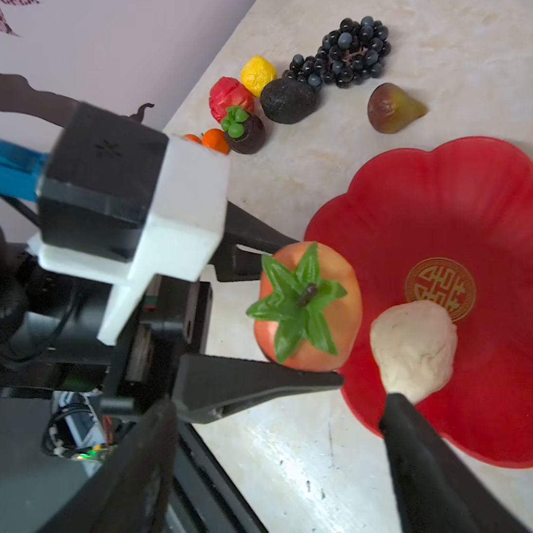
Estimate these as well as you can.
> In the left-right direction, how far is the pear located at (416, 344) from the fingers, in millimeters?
With respect to the gripper tips, the lateral displacement of the pear located at (416, 344) is 101 mm to the right.
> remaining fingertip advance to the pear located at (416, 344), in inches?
Only counting the approach direction, the pear located at (416, 344) is forward of the fingertip plane by 4.8 in.
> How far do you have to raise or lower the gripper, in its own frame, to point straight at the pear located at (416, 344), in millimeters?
The gripper's vertical error to the pear located at (416, 344), expressed in its own frame, is 93 mm down.
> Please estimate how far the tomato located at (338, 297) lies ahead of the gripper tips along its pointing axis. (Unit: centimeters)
Measured along the approach axis, the fingertips are short of the tomato located at (338, 297) by 5.1 cm.
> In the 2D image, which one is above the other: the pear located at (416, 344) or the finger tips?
The pear located at (416, 344) appears above the finger tips in the 2D image.
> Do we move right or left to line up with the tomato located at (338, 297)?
With respect to the fingers, the tomato located at (338, 297) is located on the right.
